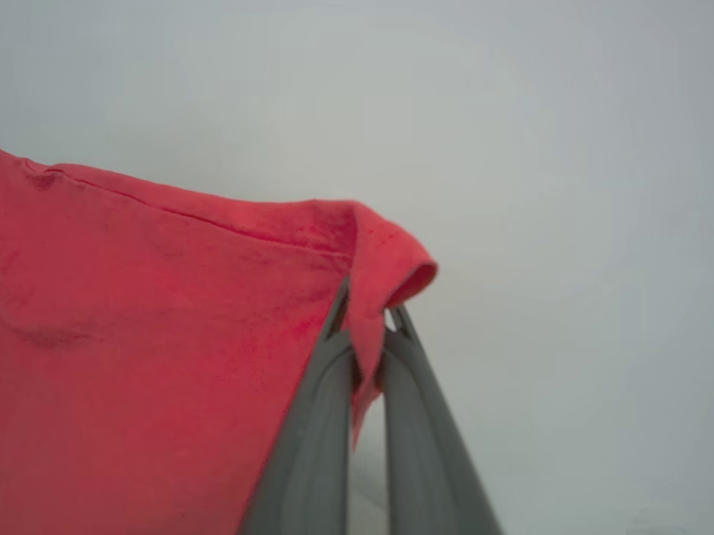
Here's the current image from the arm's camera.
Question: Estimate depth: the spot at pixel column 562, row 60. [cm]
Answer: 29.5

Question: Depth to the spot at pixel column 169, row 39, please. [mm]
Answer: 424

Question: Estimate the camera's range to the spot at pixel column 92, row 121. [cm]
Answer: 52.1

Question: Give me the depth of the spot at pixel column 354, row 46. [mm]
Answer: 352

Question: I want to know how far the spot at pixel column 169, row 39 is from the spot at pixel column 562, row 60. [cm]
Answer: 42.5

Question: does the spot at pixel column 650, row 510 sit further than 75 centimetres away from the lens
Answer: No

